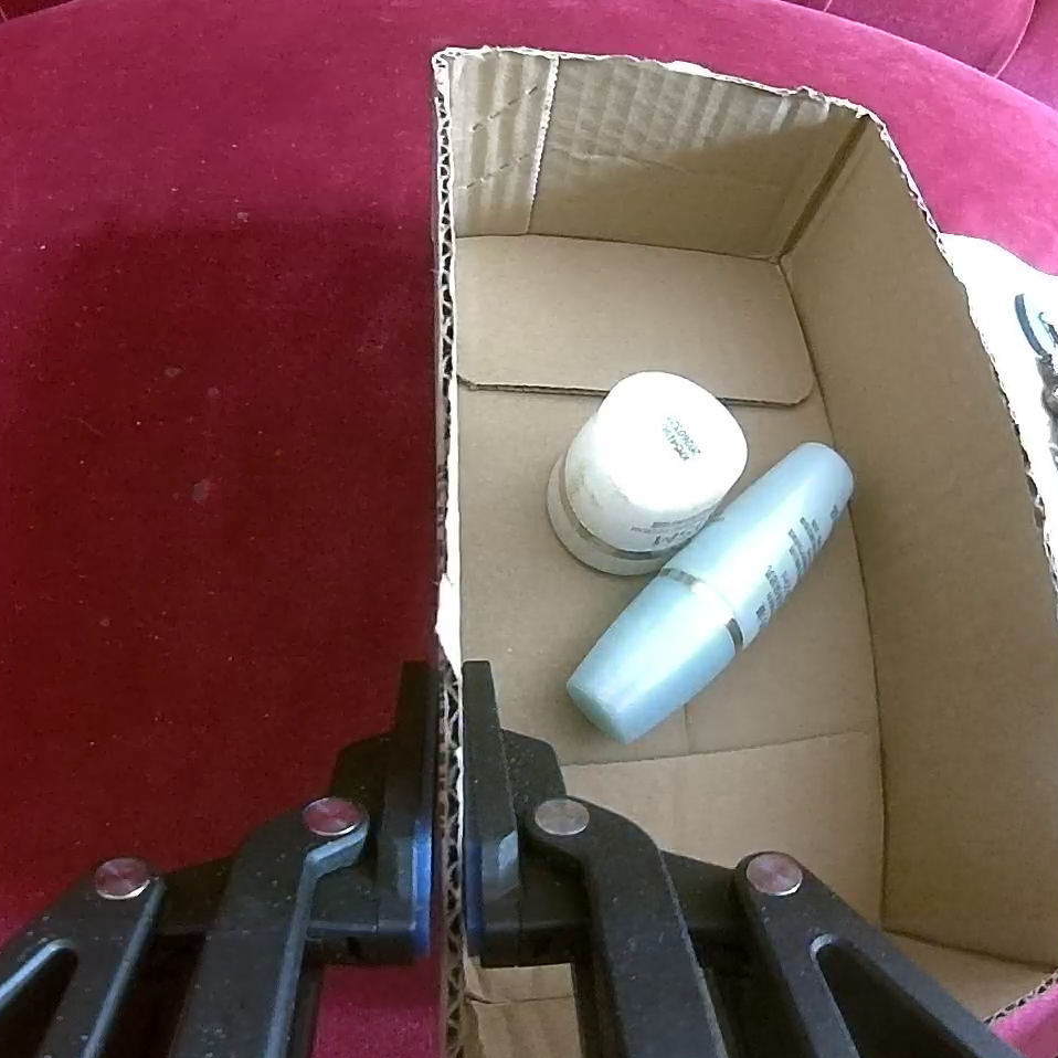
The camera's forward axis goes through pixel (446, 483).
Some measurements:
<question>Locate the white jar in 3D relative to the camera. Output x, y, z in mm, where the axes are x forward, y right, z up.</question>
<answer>127, 42, 11</answer>
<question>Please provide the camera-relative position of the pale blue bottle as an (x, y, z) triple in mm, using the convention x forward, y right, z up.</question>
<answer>129, 56, -17</answer>
